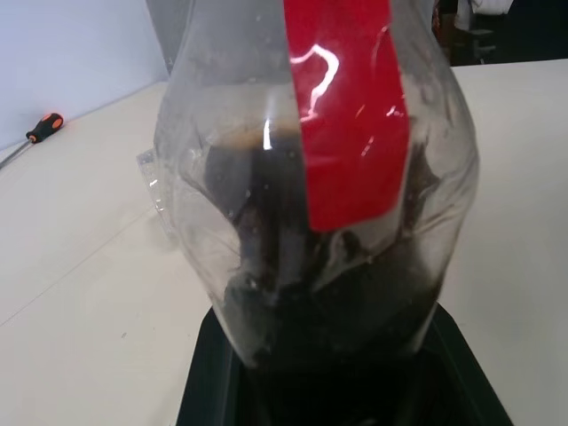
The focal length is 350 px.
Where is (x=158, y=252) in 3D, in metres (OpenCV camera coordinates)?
(-0.089, 0.028, 0.248)

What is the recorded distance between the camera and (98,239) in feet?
0.895

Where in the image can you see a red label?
[345, 116]

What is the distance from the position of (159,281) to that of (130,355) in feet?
0.176

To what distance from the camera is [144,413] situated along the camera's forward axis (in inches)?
5.87

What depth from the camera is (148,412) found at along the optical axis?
149 mm

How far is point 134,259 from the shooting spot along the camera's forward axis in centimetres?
24.6

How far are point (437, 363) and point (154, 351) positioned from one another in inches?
5.99

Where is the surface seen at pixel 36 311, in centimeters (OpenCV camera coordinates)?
(-15.3, 6.1, 21.4)

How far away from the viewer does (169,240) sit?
0.847ft

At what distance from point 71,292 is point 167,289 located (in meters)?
0.068

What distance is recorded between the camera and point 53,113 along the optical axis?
1.879 ft

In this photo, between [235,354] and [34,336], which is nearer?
[235,354]

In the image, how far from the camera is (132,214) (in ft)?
0.973

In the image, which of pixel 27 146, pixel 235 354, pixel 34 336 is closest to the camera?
pixel 235 354

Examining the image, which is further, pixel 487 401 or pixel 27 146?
pixel 27 146

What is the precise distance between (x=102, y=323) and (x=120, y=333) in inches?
0.64

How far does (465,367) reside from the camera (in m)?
0.064
